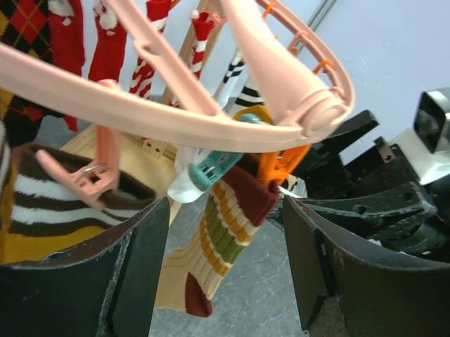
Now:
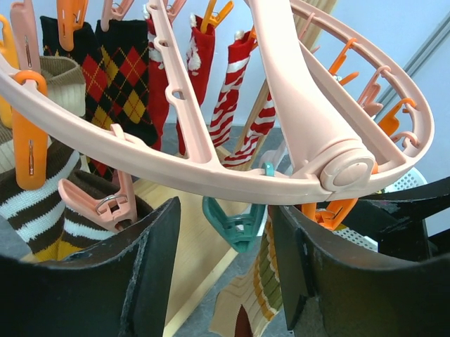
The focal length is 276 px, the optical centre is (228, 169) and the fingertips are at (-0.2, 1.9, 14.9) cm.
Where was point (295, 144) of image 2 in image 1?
[274, 97]
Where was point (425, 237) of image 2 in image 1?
[342, 166]
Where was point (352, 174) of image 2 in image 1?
[324, 119]
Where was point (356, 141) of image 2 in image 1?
[328, 91]
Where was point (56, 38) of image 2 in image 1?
out of view
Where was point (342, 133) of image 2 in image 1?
[316, 85]
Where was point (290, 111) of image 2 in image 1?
[268, 69]
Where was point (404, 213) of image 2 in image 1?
[326, 148]
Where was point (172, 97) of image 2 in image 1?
[144, 52]
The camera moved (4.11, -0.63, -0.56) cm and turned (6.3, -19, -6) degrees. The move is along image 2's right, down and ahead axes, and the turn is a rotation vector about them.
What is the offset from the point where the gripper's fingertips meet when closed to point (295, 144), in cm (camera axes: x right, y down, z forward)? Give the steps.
In image 1: (274, 97)
Lens distortion: small
Corrected for the turn = (274, 97) rotated by (-6.3, 19, 6) degrees = (382, 133)
Disparity in x = 382 - 295 = 87 px
Pixels from centre = 382 - 228 = 154 px
Depth = (focal length · move right - pixels from centre · move ahead) / disparity = (276 · 4.11 - 154 · (-0.56)) / 87 = (1134.36 - (-86.24)) / 87 = 1220.6 / 87 = 14.0 cm
Right of the camera = (x - centre x) · depth / focal length = (295 - 228) · 14.0 / 276 = 3.4 cm
Down from the camera = (y - centre y) · depth / focal length = (144 - 169) · 14.0 / 276 = -1.3 cm
From the fingertips = (right, down, depth) - fingertips = (3.4, -1.3, 14.0) - (-0.2, 1.9, 14.9) = (3.6, -3.2, -0.9) cm
Between the fingers? no
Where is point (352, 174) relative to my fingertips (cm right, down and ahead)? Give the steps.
In image 1: (324, 119)
Lens distortion: small
Corrected for the turn = (324, 119) rotated by (-6.3, 19, 6) degrees = (447, 161)
Disparity in x = 447 - 352 = 95 px
Pixels from centre = 447 - 228 = 219 px
Depth = (focal length · move right - pixels from centre · move ahead) / disparity = (276 · 4.11 - 219 · (-0.56)) / 95 = (1134.36 - (-122.64)) / 95 = 1257 / 95 = 13.2 cm
Right of the camera = (x - centre x) · depth / focal length = (352 - 228) · 13.2 / 276 = 5.9 cm
Down from the camera = (y - centre y) · depth / focal length = (174 - 169) · 13.2 / 276 = 0.2 cm
From the fingertips = (right, down, depth) - fingertips = (5.9, 0.2, 13.2) - (-0.2, 1.9, 14.9) = (6.1, -1.7, -1.7) cm
Between the fingers? no
